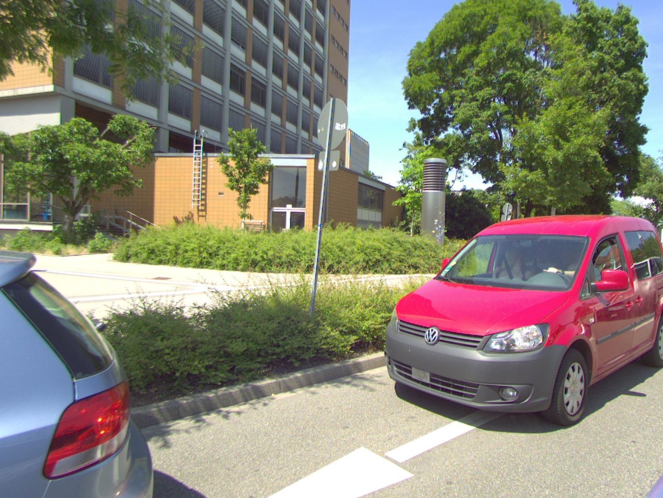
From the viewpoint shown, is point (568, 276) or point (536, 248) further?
point (536, 248)

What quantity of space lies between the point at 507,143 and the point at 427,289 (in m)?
7.55

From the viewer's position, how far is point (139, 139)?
65.9 feet

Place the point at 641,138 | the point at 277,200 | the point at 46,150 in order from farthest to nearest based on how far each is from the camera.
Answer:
the point at 641,138 > the point at 277,200 > the point at 46,150

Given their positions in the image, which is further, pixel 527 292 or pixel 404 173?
pixel 404 173

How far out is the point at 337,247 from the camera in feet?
49.0

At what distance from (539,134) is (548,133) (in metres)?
0.59

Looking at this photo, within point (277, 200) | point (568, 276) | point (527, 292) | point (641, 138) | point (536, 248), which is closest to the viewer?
point (527, 292)

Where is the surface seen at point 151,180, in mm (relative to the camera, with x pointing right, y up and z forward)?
(-10092, 3684, 24763)

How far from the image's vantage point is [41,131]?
19.9m

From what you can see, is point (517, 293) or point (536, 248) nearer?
point (517, 293)

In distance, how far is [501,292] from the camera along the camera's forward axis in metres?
3.93

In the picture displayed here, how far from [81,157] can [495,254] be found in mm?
19198

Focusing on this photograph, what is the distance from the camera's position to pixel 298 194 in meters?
26.9

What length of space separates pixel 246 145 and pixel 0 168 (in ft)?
50.7

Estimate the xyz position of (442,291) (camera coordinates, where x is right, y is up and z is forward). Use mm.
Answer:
(1090, -404, 4314)

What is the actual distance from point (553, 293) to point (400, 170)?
18721 millimetres

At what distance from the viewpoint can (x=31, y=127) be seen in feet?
74.3

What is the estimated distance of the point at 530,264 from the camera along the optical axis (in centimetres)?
613

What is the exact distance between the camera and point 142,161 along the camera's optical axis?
797 inches

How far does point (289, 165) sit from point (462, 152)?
72.5 ft

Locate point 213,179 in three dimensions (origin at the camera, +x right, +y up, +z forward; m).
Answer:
(-6.35, 3.61, 23.74)

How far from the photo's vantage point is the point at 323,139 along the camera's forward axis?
5408 mm
